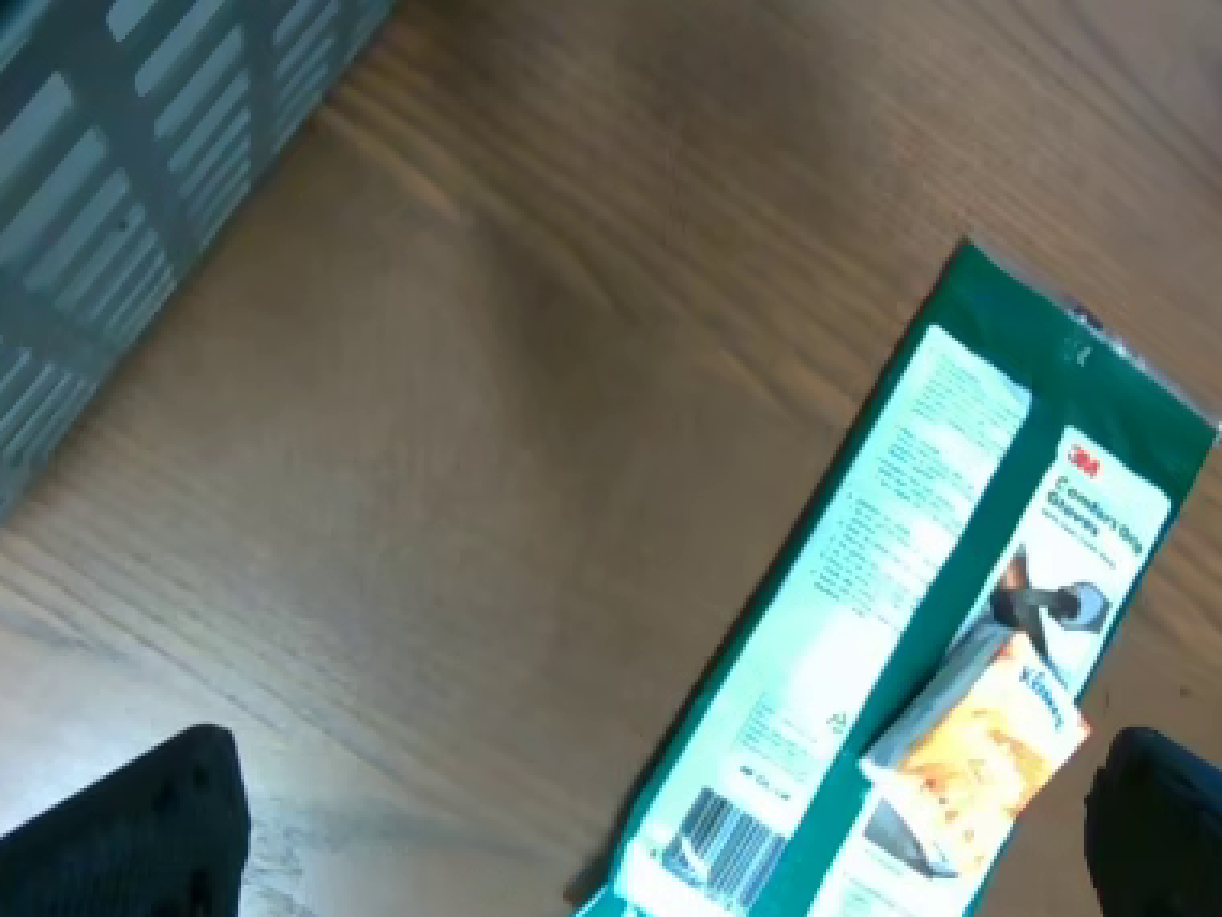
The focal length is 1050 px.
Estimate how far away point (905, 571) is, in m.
0.391
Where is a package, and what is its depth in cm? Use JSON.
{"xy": [982, 526], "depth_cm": 40.3}
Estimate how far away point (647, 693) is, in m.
0.374
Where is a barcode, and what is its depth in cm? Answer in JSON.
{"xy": [725, 847], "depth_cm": 36.0}
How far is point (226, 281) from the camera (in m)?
0.349
